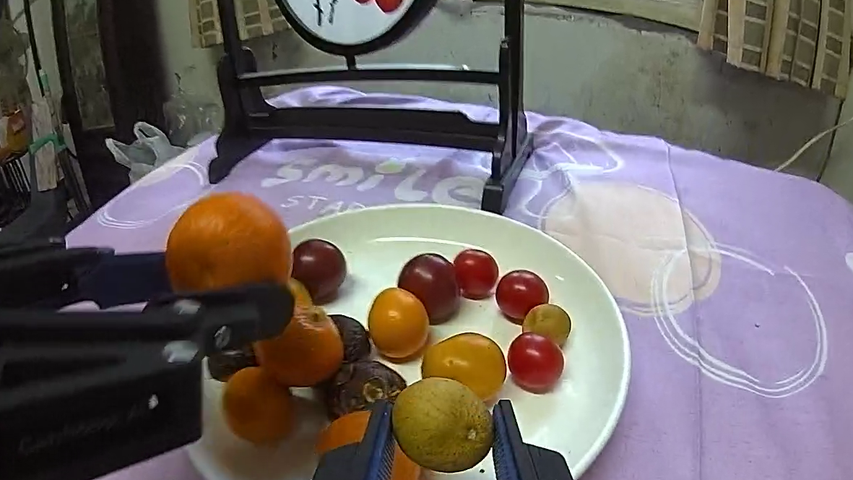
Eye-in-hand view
how wide the small round yellow-green fruit seen at (443, 426) is in centimeters? Answer: 2.6
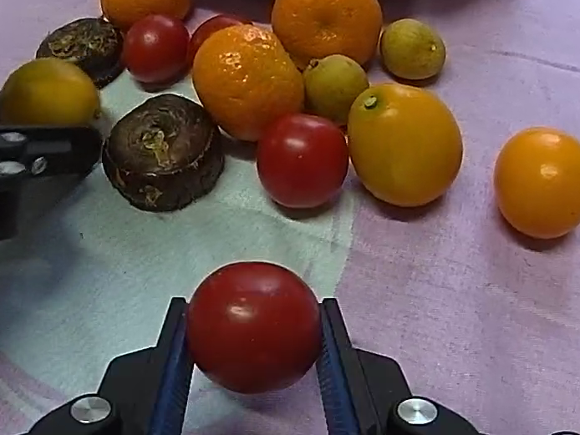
how wide the dark brown fruit seen at (161, 155) is in centimeters? Answer: 4.1
